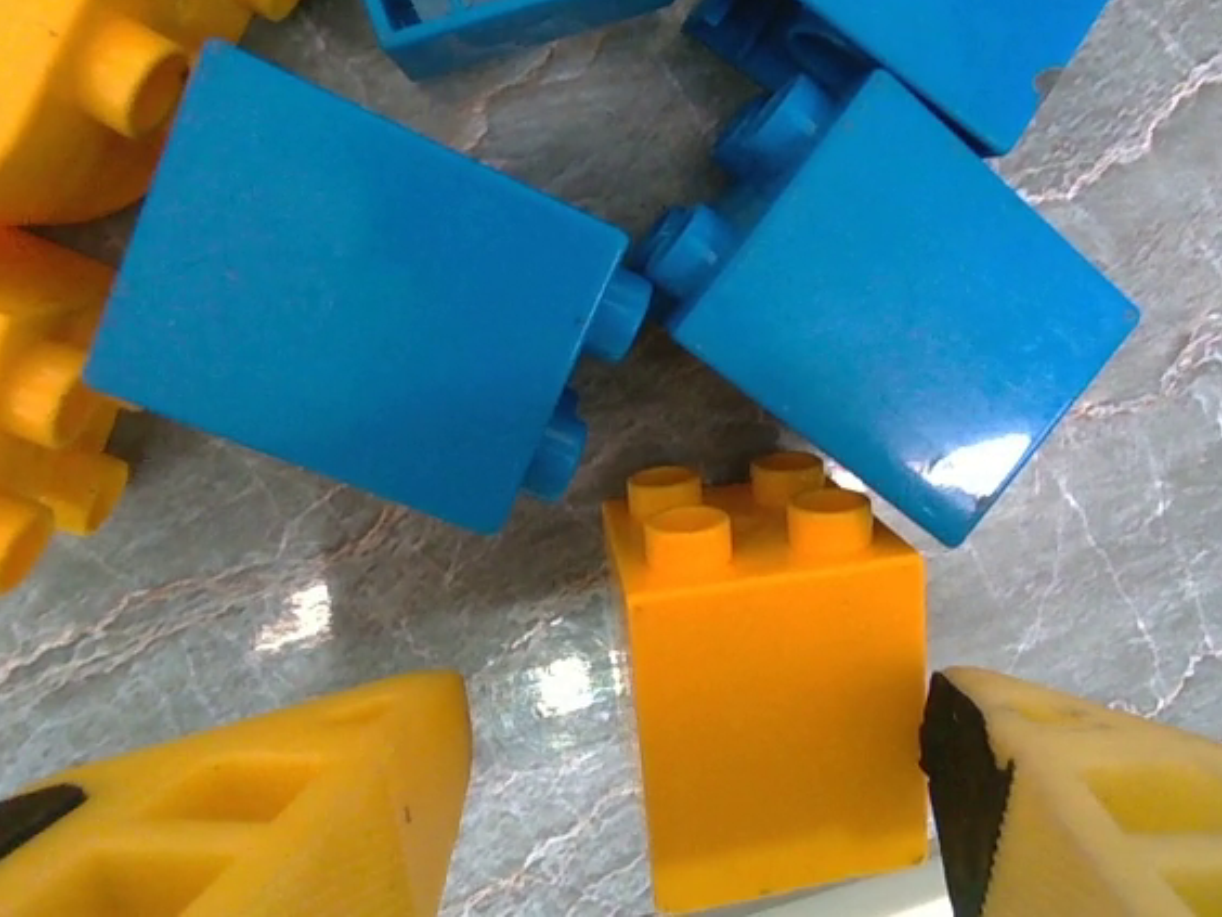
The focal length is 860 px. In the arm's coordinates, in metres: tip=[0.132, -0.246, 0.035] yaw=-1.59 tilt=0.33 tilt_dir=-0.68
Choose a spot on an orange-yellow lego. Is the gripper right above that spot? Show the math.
Orange-yellow lego: at (772, 601)
Going straight down, the gripper lands at: (689, 714)
Offset right in the image ≈ 0.008 m
Offset up in the image ≈ 0.015 m
Image right, in the arm's axes = (cos(yaw), sin(yaw)) = (cos(-1.59), sin(-1.59)) = (-0.019, -1.000)
Image up, in the arm's axes = (-sin(yaw), cos(yaw)) = (1.000, -0.019)
Move = offset right × image right + offset up × image up = 0.008 × (-0.019, -1.000) + 0.015 × (1.000, -0.019) = (0.015, -0.008) m
Goal = tip + move = (0.132, -0.246) + (0.015, -0.008) = (0.147, -0.254) m
Distance to move = √(0.015² + (-0.008)²) = 0.017 m
Lined up (within 0.02 m)? 0.017 < 0.02, so yes
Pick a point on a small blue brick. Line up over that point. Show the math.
Small blue brick: at (349, 300)
Going straight down, the gripper lands at: (689, 714)
Offset right in the image ≈ -0.031 m
Offset up in the image ≈ 0.047 m
Image right, in the arm's axes = (cos(yaw), sin(yaw)) = (cos(-1.59), sin(-1.59)) = (-0.019, -1.000)
Image up, in the arm's axes = (-sin(yaw), cos(yaw)) = (1.000, -0.019)
Move = offset right × image right + offset up × image up = -0.031 × (-0.019, -1.000) + 0.047 × (1.000, -0.019) = (0.048, 0.030) m
Goal = tip + move = (0.132, -0.246) + (0.048, 0.030) = (0.180, -0.216) m
Distance to move = √(0.048² + 0.030²) = 0.057 m
Already lined up (within 0.02 m)? 0.057 ≥ 0.02, so no
